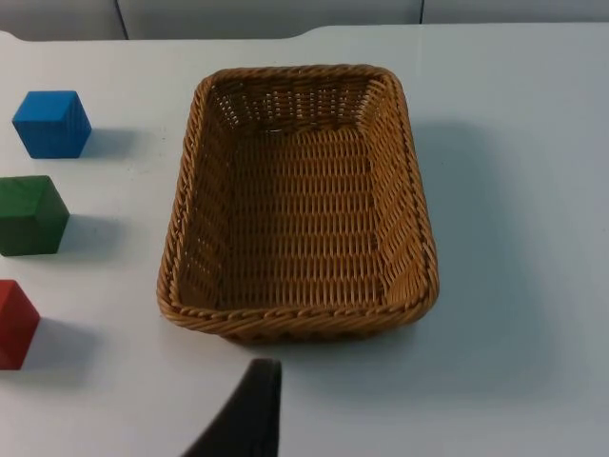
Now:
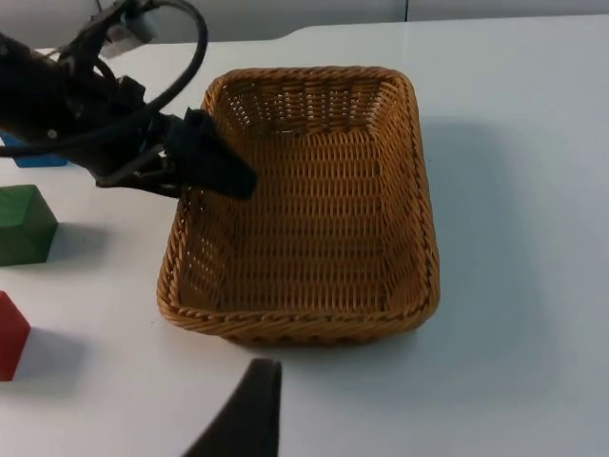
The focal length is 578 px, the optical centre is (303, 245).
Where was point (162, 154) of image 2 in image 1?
moved
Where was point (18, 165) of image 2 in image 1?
[32, 156]
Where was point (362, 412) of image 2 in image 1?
[363, 412]
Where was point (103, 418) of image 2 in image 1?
[107, 409]
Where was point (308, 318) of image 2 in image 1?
[310, 314]
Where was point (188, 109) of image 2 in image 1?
moved
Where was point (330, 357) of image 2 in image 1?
[333, 356]
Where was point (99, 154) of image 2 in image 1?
moved
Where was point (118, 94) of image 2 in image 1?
moved
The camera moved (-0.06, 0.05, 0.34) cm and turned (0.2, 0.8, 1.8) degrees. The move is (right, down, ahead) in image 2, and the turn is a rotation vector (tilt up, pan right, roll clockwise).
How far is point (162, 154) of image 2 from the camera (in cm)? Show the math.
Same point in image 1: it moved, so can't triangulate
Depth ≈ 42.1 cm
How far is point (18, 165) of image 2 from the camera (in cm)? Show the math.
Same point in image 1: (32, 156)
Lens distortion: small
With the camera's turn undone = (32, 156) rotated by (-0.2, -0.8, -1.8) degrees = (20, 166)
Parallax in x = 20 - 18 = 2 px, too small to triangulate
Depth ≈ 60.1 cm
